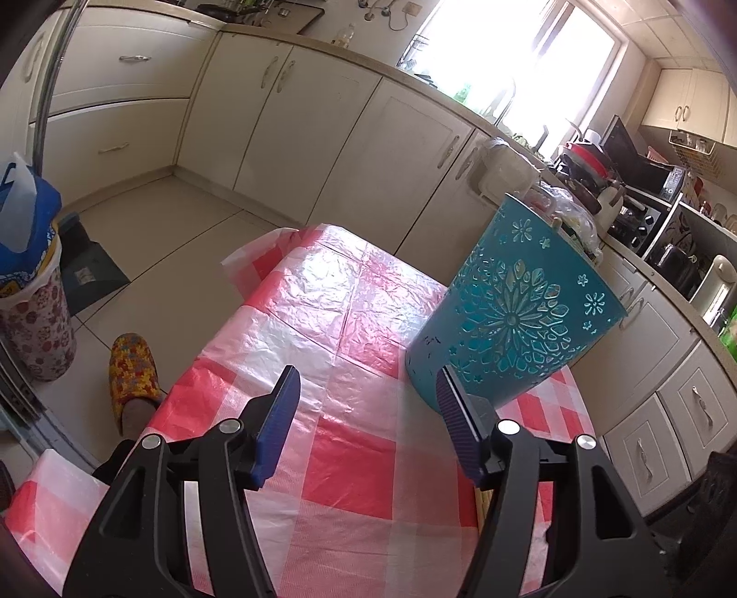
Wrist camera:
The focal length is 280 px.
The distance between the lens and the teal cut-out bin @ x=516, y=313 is 15.7 cm.
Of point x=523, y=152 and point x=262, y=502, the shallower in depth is point x=262, y=502.
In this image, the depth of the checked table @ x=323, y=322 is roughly 22.5 cm.
